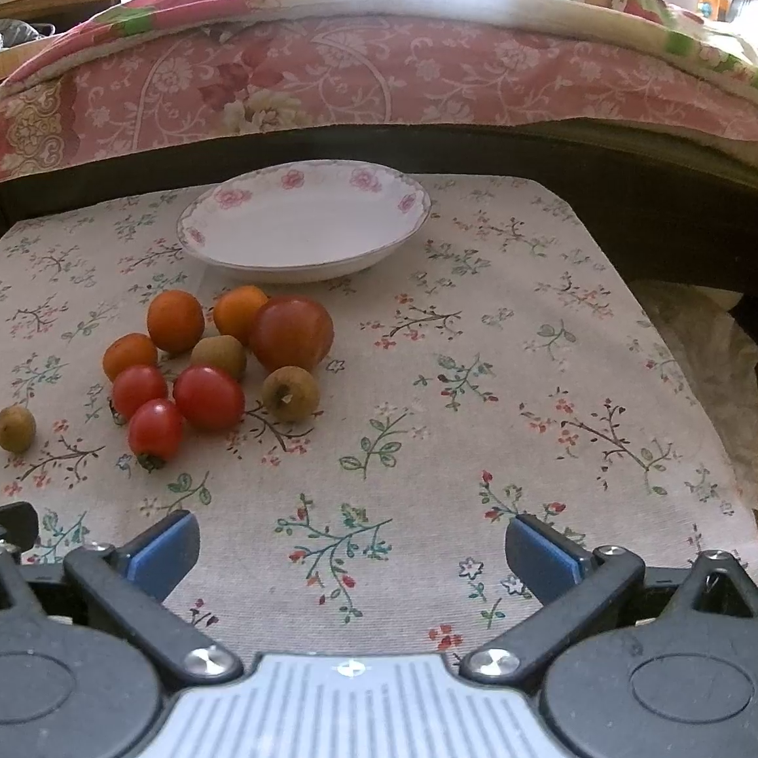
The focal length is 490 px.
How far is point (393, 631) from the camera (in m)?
0.17
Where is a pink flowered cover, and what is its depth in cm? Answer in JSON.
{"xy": [280, 87], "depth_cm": 38.1}
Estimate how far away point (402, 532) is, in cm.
19.4
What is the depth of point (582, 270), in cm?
31.7
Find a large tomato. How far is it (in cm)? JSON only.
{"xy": [292, 333], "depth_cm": 23.5}
